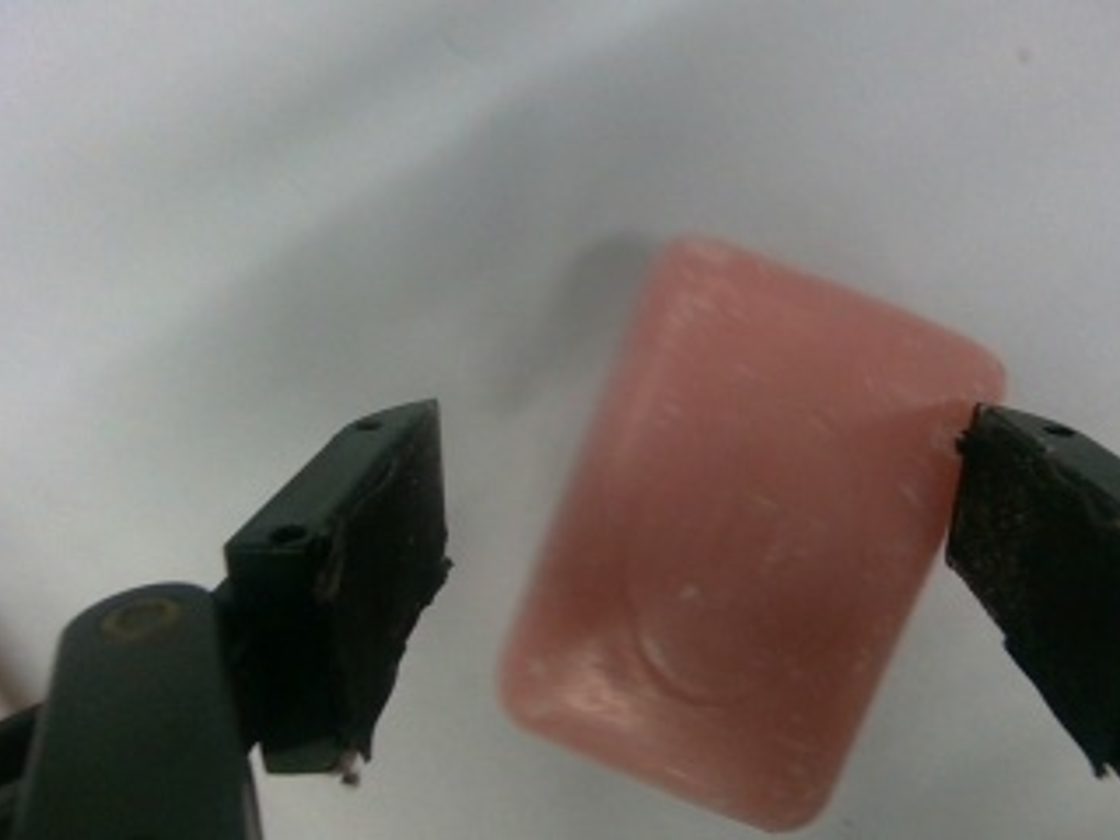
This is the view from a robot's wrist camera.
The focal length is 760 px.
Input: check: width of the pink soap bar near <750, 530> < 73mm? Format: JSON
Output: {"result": true}
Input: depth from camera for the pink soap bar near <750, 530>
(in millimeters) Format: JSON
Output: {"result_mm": 105}
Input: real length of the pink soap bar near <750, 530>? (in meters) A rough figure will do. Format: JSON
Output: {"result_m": 0.08}
